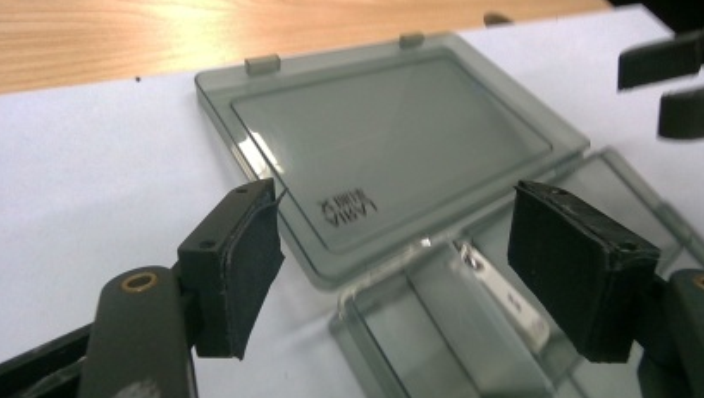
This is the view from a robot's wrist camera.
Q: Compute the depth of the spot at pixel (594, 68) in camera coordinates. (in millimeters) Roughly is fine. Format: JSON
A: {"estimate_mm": 353}
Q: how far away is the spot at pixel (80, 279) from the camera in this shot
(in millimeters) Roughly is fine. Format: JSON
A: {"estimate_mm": 143}
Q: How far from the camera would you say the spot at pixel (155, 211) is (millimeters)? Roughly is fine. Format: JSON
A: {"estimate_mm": 165}
